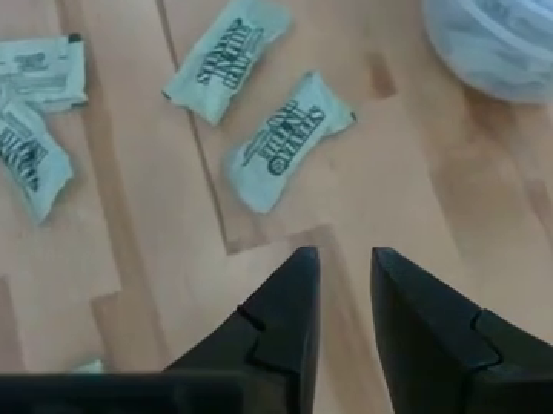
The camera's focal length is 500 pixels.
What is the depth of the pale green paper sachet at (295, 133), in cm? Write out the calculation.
Real size ≈ 5.6 cm
Edge pixels: (239, 193), (334, 93)
Size in the image = √((334 - 239)² + (193 - 93)²) = 138 px
Distance = focal length · real size / size in the image = 500 · 5.6 / 138 = 20.3 cm
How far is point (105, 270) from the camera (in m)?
0.199
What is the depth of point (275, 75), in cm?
21.4
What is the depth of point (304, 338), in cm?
6.8
